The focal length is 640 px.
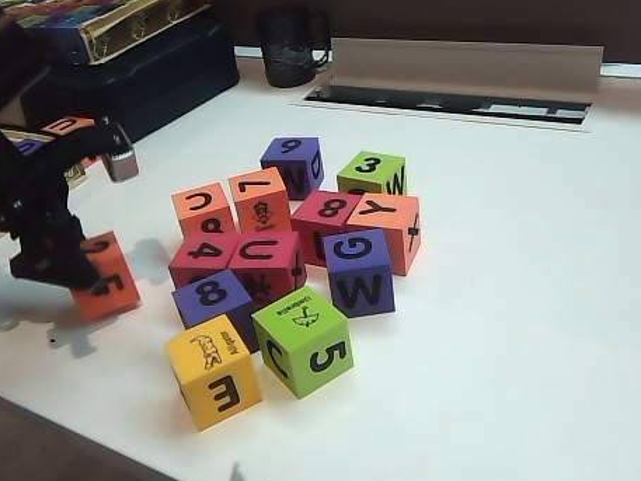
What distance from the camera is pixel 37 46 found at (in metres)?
0.47

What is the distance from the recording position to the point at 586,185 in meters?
0.63

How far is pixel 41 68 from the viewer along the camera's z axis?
0.48 m

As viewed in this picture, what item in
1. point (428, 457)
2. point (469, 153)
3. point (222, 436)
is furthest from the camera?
point (469, 153)

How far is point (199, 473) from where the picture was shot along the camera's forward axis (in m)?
0.42

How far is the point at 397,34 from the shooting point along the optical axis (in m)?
0.92

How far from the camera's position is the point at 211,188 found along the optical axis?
62.7 cm

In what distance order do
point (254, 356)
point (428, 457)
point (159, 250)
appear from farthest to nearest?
point (159, 250) → point (254, 356) → point (428, 457)

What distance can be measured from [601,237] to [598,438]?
219 mm

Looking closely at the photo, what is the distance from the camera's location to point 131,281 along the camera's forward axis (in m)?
0.56

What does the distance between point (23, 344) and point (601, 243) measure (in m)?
0.51

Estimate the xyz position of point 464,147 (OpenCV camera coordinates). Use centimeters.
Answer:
(16.3, -10.5, 72.9)

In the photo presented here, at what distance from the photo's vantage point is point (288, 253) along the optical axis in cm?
52.2

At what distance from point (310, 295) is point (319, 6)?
616mm

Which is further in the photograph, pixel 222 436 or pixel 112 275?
pixel 112 275

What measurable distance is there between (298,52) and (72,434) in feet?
2.12

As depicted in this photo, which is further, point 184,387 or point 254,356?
point 254,356

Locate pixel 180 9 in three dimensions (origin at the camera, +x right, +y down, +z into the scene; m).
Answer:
(-0.212, -0.349, 0.977)

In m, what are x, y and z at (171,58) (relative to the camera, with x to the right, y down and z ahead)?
(-0.203, -0.249, 0.880)

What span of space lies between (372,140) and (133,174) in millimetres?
349

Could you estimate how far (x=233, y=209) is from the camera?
680 mm

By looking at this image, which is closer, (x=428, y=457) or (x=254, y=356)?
(x=428, y=457)

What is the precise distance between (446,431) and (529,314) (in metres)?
0.13
